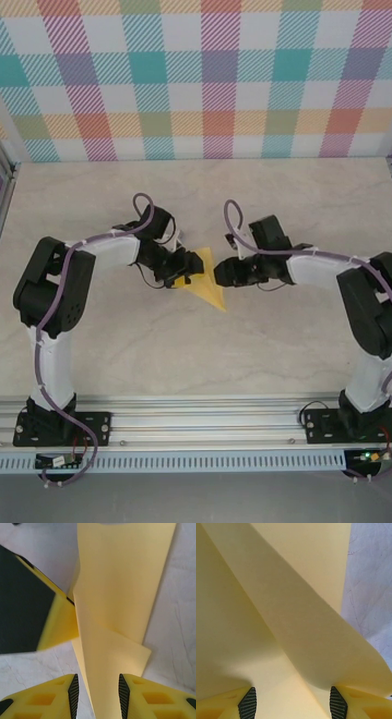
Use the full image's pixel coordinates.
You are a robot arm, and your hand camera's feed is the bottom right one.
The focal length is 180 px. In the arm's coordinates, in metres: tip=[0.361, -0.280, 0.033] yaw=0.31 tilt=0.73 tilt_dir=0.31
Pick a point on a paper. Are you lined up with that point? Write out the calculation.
Paper: at (239, 608)
Spot straight below the gripper: (275, 681)
Error right in the image ~ -0.016 m
Error up in the image ~ 0.048 m
Image right, in the arm's axes = (cos(yaw), sin(yaw)) = (cos(0.31), sin(0.31)) = (0.952, 0.305)
Image up, in the arm's axes = (-sin(yaw), cos(yaw)) = (-0.305, 0.952)
Move = error right * image right + error up * image up = -0.016 * (0.952, 0.305) + 0.048 * (-0.305, 0.952) = (-0.030, 0.041) m
Goal = tip + move = (0.361, -0.280) + (-0.030, 0.041) = (0.331, -0.239) m
Distance to move = sqrt((-0.030)**2 + 0.041**2) = 0.051 m
Lined up (within 0.02 m)? 0.051 >= 0.02, so no
